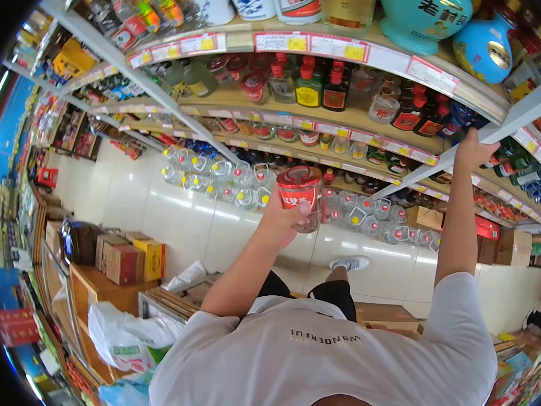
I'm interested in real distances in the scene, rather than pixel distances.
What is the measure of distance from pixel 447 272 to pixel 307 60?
552 mm

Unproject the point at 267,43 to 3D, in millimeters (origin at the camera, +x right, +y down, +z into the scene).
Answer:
(-12, -263, 270)

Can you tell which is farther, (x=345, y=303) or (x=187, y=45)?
(x=345, y=303)

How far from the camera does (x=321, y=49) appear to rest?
251 mm

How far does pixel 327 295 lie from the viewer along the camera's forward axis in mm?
798

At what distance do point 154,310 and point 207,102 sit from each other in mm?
924

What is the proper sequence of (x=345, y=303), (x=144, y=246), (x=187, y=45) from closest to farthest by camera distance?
(x=187, y=45) → (x=345, y=303) → (x=144, y=246)

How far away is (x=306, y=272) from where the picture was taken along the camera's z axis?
55.59 inches

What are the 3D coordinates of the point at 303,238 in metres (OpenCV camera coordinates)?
(0.225, 0.243, 1.396)

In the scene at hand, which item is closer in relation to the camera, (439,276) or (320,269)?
(439,276)

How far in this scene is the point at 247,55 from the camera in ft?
1.623

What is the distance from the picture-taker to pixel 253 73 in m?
0.480

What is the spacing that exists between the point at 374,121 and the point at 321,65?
0.687 feet

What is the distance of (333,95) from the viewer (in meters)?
0.447

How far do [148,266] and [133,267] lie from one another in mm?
165

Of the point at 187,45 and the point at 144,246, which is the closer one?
the point at 187,45

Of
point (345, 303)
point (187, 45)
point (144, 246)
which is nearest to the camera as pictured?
point (187, 45)

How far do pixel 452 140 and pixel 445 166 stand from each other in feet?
0.323

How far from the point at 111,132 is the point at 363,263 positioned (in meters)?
2.146

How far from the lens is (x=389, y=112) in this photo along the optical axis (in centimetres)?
42.0

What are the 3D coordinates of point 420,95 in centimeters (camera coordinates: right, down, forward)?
(33.4, -24.8, 33.2)

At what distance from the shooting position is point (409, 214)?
1.134m

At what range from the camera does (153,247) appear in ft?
4.977
